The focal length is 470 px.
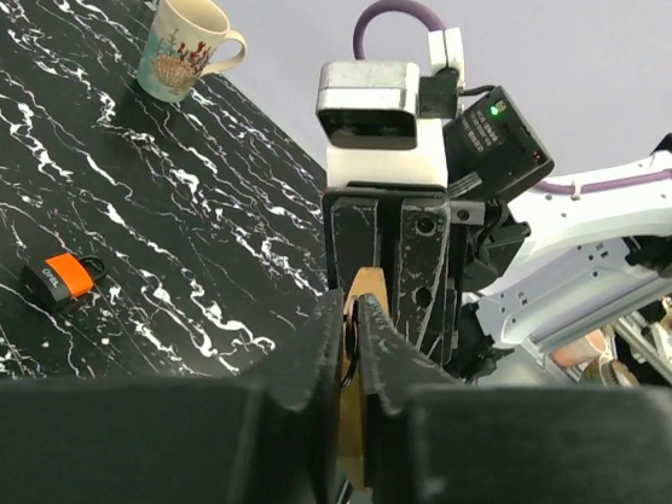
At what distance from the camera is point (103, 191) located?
0.548 meters

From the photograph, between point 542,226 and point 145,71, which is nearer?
point 542,226

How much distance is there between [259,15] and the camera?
82.5 centimetres

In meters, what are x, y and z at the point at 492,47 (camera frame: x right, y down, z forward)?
(0.246, -0.321, 0.720)

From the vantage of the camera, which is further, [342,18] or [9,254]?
[342,18]

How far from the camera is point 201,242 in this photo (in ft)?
1.944

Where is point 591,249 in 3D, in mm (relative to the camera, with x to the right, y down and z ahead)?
(277, -3, 496)

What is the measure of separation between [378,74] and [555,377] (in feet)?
3.013

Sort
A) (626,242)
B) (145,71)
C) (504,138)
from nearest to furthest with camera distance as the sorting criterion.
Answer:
(504,138) < (626,242) < (145,71)

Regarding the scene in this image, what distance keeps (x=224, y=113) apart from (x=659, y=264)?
0.641 meters

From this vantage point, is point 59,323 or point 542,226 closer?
point 542,226

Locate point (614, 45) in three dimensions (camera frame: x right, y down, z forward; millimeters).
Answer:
(407, -302, 659)

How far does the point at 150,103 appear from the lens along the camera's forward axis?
0.680 m

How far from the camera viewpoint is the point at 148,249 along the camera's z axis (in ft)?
1.777

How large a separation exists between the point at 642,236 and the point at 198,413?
20.33 inches

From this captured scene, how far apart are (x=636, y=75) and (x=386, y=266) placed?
26.03 inches

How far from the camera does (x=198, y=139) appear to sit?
2.287 feet

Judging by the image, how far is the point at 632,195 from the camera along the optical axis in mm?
379

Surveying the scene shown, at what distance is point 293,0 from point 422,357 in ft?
2.748

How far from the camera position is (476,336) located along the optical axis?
593 millimetres

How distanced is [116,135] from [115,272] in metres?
0.206

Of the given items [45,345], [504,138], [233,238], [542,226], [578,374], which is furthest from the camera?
[578,374]

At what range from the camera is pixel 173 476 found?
3.5 cm
